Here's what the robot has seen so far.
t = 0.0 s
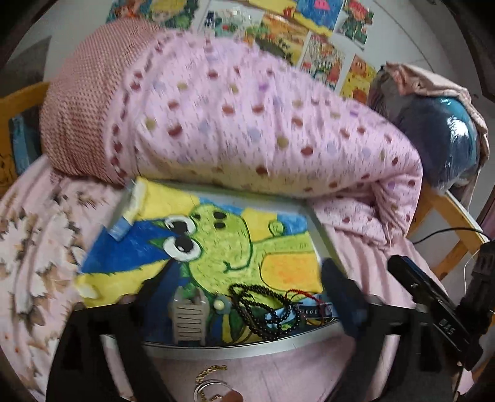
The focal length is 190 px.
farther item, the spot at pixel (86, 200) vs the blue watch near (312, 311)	spot at pixel (86, 200)
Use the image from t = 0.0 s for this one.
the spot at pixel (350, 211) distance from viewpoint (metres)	0.39
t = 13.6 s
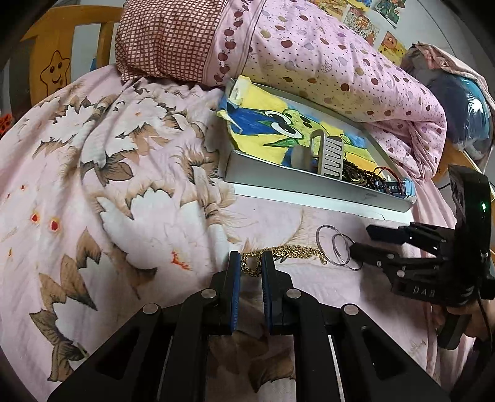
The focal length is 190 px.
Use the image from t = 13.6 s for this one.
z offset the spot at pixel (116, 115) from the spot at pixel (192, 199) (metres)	0.03
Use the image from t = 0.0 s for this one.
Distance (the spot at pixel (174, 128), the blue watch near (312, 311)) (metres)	0.30
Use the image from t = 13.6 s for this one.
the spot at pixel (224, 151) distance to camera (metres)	0.17
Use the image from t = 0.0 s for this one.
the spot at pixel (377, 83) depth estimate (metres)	0.49
